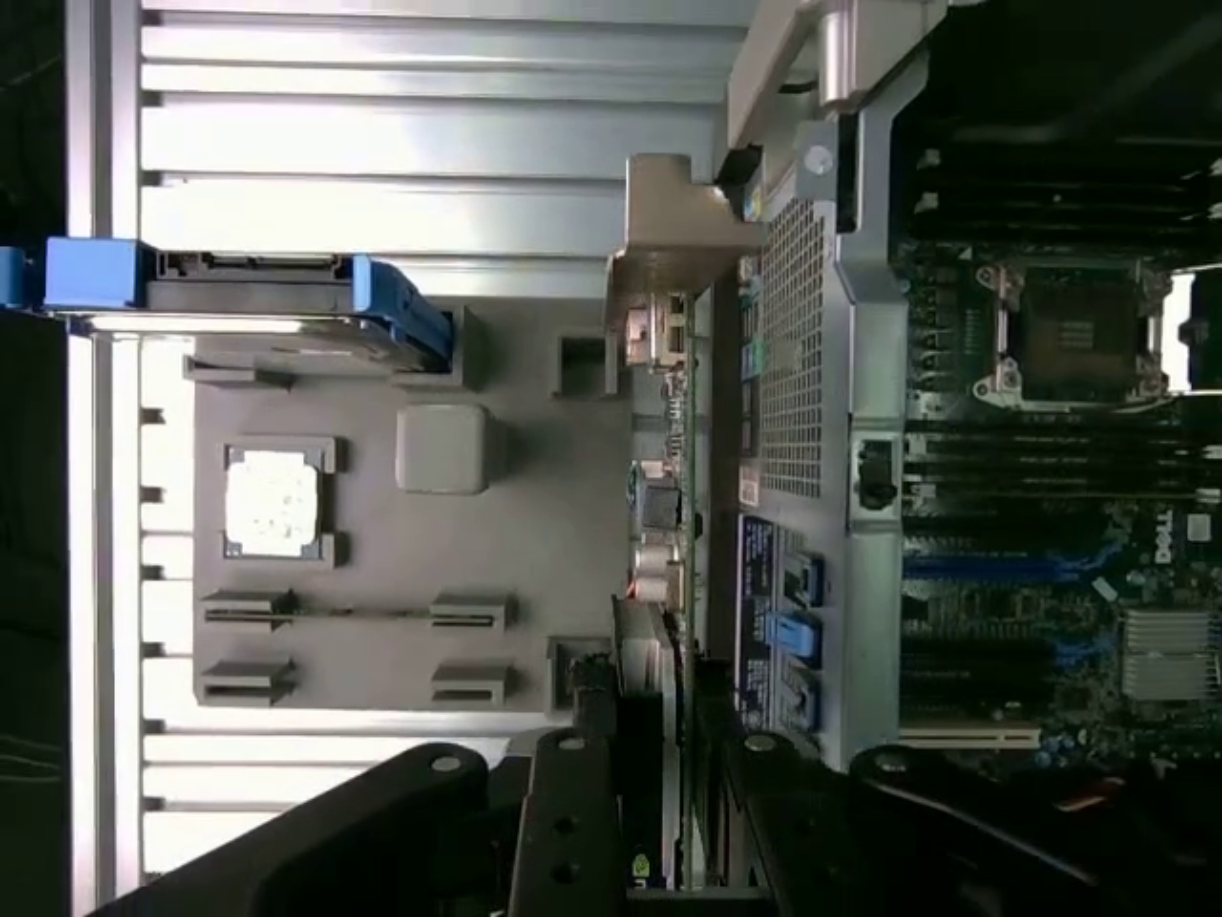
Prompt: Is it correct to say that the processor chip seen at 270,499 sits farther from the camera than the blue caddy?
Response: Yes.

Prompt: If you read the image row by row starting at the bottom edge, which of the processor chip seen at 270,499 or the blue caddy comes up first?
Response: The processor chip.

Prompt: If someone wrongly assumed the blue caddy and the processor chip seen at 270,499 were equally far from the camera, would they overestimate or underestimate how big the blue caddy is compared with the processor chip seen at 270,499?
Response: Overestimate.

